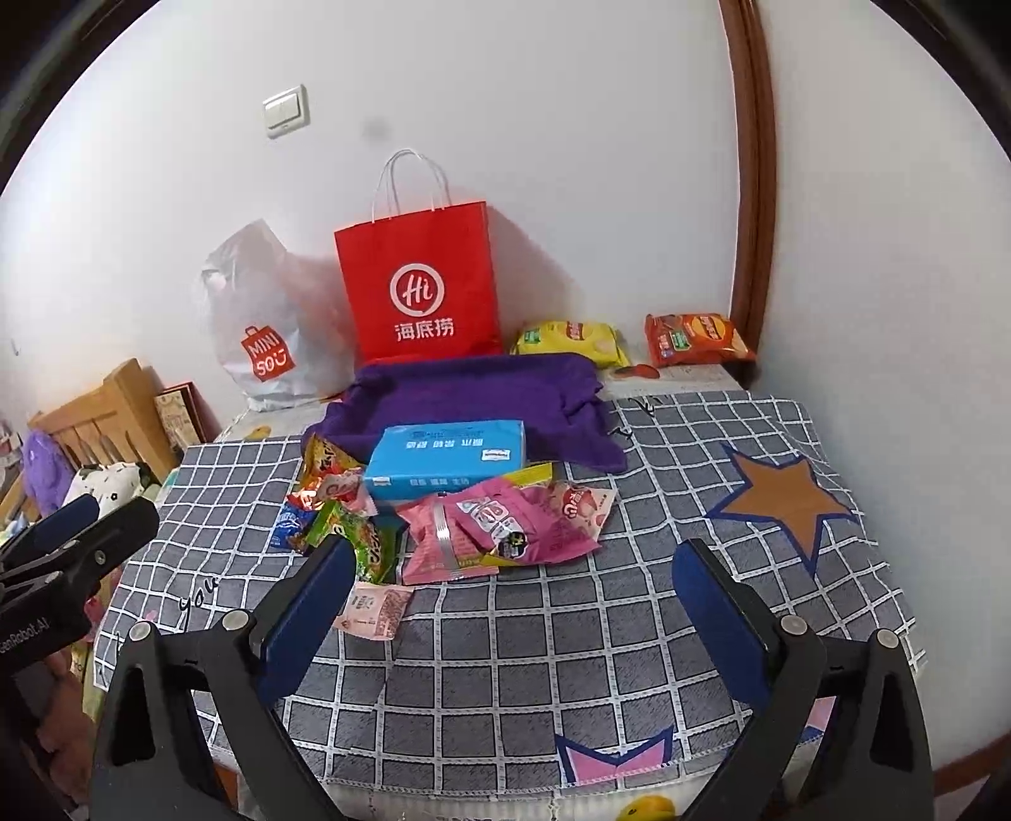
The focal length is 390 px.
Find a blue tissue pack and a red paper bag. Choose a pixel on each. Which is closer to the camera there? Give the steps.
Blue tissue pack: pixel (416, 460), depth ≈ 36.8 cm
Red paper bag: pixel (419, 280), depth ≈ 54.0 cm
Compare the depths: 36.8 < 54.0
Answer: blue tissue pack
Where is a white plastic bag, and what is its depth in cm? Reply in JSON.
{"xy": [285, 363], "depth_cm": 55.5}
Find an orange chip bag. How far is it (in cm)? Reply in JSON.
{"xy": [679, 337], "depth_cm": 61.2}
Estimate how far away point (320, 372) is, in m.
0.588
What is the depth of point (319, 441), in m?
0.395
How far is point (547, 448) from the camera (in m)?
0.434
